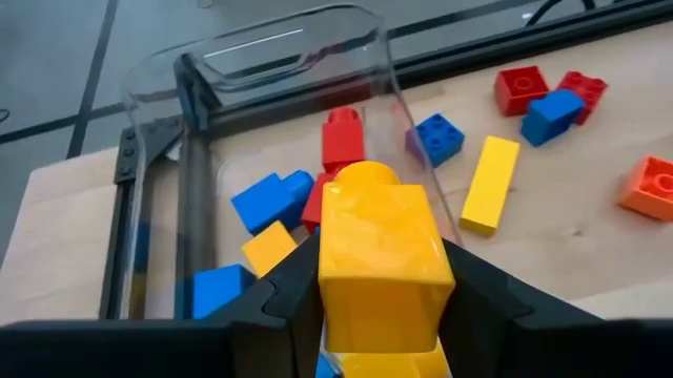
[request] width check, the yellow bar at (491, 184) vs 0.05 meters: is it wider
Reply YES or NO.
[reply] NO
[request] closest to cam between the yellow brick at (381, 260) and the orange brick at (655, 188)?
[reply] the yellow brick
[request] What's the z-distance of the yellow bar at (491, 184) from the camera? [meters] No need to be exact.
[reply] 0.24 meters
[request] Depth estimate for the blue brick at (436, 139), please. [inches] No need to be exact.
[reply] 10 inches
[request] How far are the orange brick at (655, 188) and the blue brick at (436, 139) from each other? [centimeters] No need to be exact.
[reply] 14 centimeters
